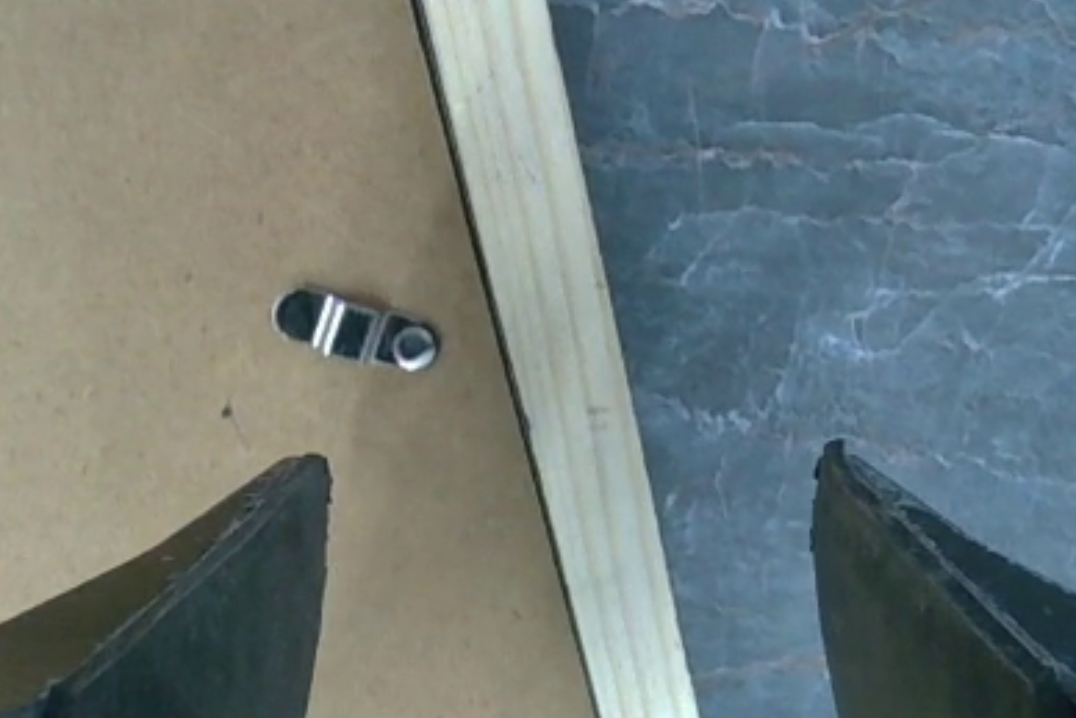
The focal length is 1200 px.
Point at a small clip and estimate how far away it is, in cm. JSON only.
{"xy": [364, 334], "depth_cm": 16.3}
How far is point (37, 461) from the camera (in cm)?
16.1
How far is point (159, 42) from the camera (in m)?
0.15
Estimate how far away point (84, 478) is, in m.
0.16
